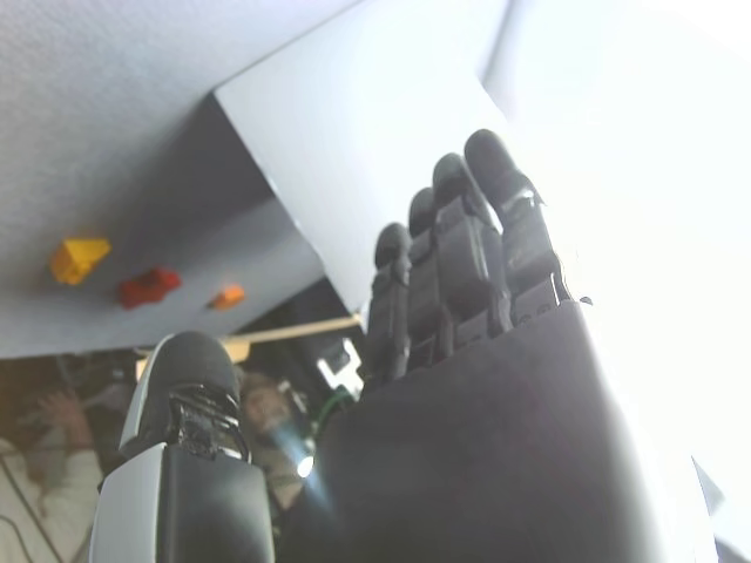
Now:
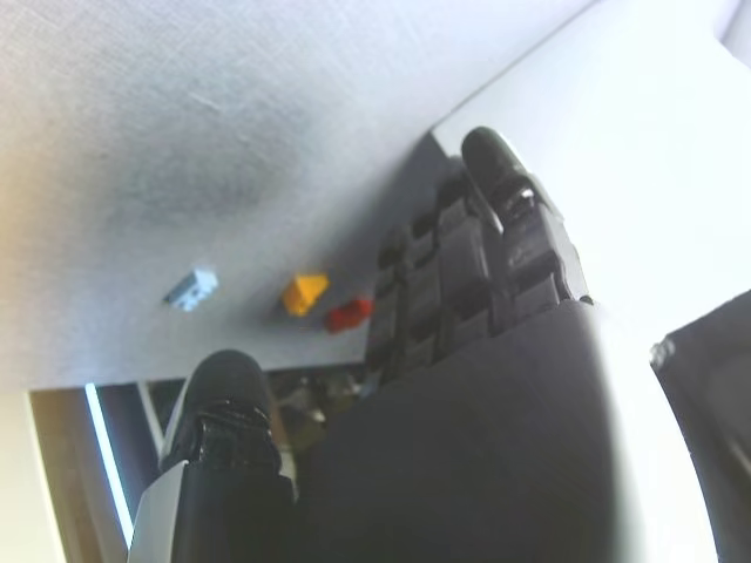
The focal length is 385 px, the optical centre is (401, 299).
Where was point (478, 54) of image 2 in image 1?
[254, 23]
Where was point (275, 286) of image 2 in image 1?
[35, 249]
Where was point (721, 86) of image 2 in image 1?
[456, 92]
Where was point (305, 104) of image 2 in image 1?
[45, 39]
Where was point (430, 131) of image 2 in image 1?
[211, 92]
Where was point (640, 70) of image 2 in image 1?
[399, 68]
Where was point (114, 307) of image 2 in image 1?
out of view
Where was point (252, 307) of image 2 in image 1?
[6, 275]
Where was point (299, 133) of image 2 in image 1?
[41, 70]
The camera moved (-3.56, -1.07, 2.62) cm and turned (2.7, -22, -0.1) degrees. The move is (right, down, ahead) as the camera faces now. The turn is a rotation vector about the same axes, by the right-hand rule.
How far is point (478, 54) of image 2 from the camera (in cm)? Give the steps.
Match in image 1: (254, 23)
Lens distortion: small
Without the rotation = (254, 23) rotated by (-2.7, 22, 0.1) degrees = (411, 66)
Disparity in x = 411 - 478 = -67 px
Pixels from centre = 411 - 401 = 10 px
Depth = (focal length * move right - pixels from centre * move ahead) / disparity = (385 * (-3.56) - 10 * 2.62) / (-67) = (-1370.6 - 26.2) / (-67) = -1396.8 / (-67) = 20.8 cm
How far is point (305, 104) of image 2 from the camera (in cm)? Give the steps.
Match in image 1: (45, 39)
Lens distortion: too large to triangulate
Estimated depth: about 18.5 cm
